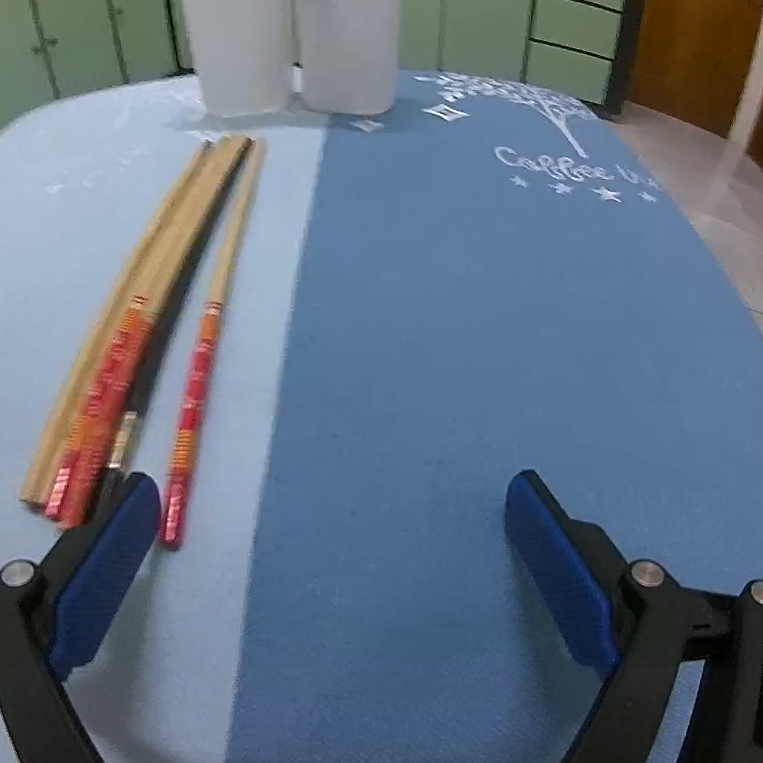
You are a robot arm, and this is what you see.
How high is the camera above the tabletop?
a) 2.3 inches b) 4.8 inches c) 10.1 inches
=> b) 4.8 inches
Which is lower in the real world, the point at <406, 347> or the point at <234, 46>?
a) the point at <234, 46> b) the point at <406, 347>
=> b) the point at <406, 347>
